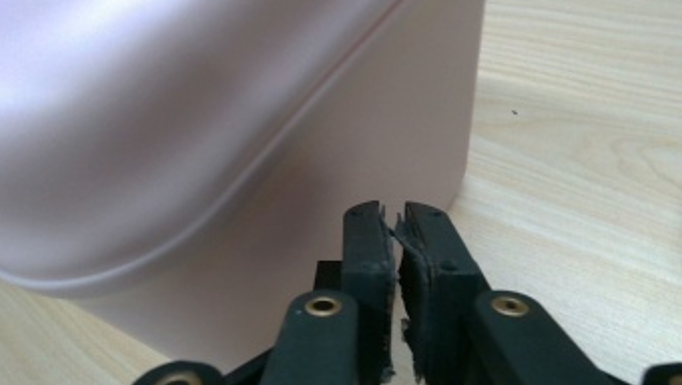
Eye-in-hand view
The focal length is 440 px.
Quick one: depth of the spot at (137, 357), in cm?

The spot at (137, 357) has a depth from the camera of 18.7 cm.

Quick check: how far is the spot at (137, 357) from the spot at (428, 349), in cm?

The spot at (137, 357) and the spot at (428, 349) are 15.9 cm apart.

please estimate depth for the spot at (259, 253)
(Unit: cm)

In camera coordinates, the spot at (259, 253) has a depth of 8.5 cm.

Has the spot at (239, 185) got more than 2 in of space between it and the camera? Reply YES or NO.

YES

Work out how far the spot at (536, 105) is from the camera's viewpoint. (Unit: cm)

The spot at (536, 105) has a depth from the camera of 24.3 cm.

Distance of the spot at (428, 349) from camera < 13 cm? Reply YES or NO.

YES

